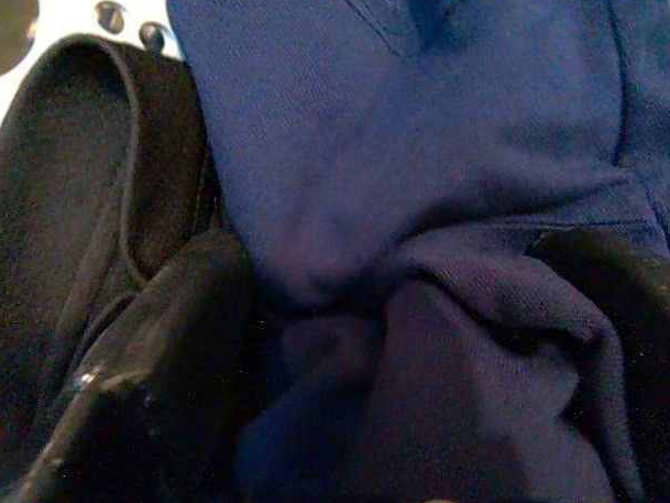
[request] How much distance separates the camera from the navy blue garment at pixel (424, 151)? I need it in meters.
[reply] 0.092 meters
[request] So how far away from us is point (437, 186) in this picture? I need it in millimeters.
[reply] 90 millimeters
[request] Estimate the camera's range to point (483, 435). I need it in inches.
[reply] 2.8 inches
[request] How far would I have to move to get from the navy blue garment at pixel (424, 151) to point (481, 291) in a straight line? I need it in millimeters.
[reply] 31 millimeters
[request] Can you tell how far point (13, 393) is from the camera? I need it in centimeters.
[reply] 7.9 centimeters
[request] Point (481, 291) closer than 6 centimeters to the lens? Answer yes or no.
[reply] no
